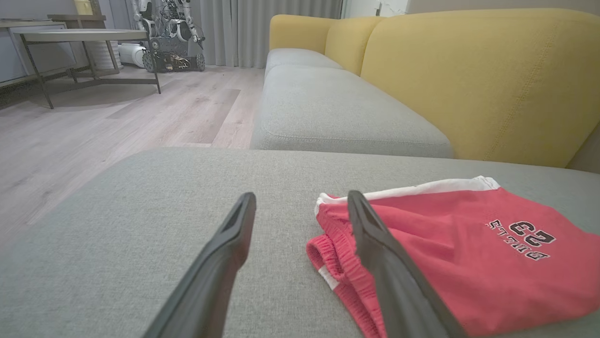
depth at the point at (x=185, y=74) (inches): 106.4
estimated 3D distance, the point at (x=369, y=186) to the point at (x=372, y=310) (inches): 7.3
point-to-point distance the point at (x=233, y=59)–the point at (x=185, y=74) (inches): 37.3
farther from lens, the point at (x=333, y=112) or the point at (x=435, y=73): point at (x=435, y=73)
